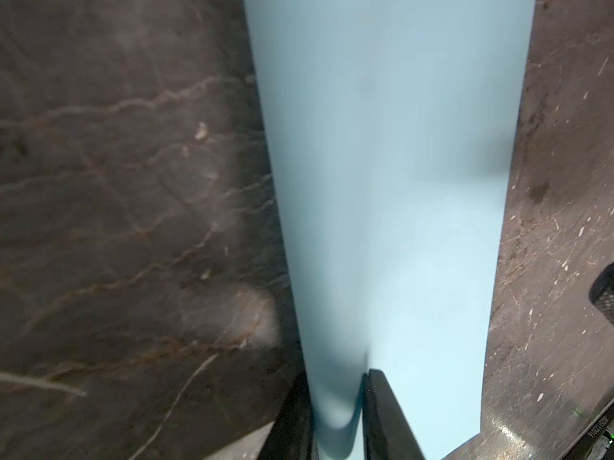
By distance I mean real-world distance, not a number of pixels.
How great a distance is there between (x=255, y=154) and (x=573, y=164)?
0.469ft

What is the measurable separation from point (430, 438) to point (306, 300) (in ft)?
0.389

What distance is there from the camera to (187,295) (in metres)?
0.071

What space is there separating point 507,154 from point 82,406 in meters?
0.130

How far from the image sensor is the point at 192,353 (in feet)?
0.254

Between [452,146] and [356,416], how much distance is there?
0.258ft

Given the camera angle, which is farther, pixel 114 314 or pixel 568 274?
pixel 568 274

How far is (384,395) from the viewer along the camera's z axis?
83 millimetres

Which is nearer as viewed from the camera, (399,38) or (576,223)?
(399,38)

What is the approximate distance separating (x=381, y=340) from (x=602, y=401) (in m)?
0.435

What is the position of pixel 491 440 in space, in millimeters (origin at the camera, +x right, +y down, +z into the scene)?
(117, 123, 200)

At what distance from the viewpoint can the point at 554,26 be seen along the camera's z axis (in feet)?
0.304

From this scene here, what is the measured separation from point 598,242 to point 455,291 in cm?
13.2

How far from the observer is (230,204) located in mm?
68

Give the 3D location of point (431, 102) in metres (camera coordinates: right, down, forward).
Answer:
(0.033, -0.031, 0.080)

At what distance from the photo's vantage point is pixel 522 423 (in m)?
0.224

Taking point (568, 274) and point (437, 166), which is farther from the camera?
point (568, 274)

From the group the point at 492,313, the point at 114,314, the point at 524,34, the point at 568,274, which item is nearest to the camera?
the point at 114,314

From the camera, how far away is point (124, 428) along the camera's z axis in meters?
0.077

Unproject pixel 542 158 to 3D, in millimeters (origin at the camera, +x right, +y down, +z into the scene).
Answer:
(93, -26, 117)

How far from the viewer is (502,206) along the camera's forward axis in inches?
4.43

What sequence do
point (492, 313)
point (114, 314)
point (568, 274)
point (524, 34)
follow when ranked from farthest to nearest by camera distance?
point (568, 274), point (492, 313), point (524, 34), point (114, 314)

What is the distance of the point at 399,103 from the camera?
0.248 ft
